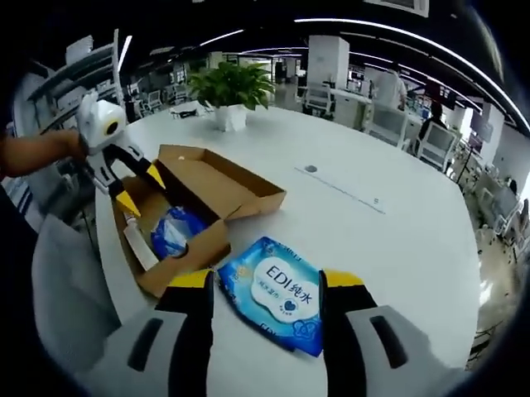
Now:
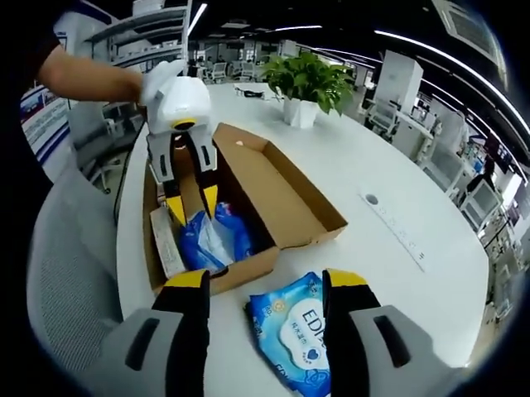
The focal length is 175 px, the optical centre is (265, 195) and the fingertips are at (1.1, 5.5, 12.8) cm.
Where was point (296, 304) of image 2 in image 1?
[258, 265]
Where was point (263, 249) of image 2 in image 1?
[210, 224]
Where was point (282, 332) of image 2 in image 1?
[254, 292]
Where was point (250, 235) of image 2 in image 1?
[202, 222]
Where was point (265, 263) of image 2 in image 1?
[218, 237]
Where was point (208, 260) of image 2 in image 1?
[175, 250]
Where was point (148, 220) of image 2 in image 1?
[123, 235]
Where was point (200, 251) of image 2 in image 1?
[168, 245]
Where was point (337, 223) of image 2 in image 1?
[271, 191]
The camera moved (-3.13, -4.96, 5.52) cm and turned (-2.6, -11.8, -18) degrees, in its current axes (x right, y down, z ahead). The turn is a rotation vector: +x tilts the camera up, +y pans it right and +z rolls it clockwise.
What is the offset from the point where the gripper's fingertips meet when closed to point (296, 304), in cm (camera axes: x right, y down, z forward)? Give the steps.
In image 1: (258, 265)
Lens distortion: too large to triangulate
Depth by eye ~ 19.1 cm
Right of the camera ~ 4.0 cm
Down from the camera ~ 14.1 cm
Offset = (right, down, depth) - fingertips = (4.0, 14.1, 19.1) - (1.1, 5.5, 12.8) = (2.9, 8.6, 6.3) cm
If I closed now, would that point be between the fingertips? no
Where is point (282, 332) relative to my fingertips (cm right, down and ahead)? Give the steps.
In image 1: (254, 292)
Lens distortion: too large to triangulate
Depth by eye ~ 16.4 cm
Right of the camera ~ 2.1 cm
Down from the camera ~ 16.6 cm
Offset = (right, down, depth) - fingertips = (2.1, 16.6, 16.4) - (1.1, 5.5, 12.8) = (1.0, 11.1, 3.6) cm
If I closed now, would that point be between the fingertips? no
